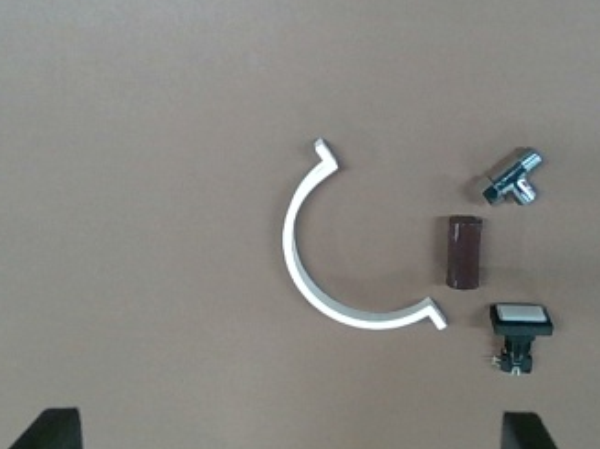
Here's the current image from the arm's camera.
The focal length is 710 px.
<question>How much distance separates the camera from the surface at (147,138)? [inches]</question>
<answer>About 25.1 inches from the camera.</answer>
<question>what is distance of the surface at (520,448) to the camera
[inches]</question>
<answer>Depth: 5.3 inches.</answer>
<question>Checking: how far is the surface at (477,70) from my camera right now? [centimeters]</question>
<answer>I'd estimate 59.6 centimeters.</answer>
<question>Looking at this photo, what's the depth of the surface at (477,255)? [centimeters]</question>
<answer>61.4 centimeters, roughly.</answer>
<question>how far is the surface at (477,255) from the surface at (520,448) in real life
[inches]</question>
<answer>About 19.4 inches, straight-line.</answer>
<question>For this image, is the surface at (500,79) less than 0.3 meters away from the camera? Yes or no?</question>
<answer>No</answer>
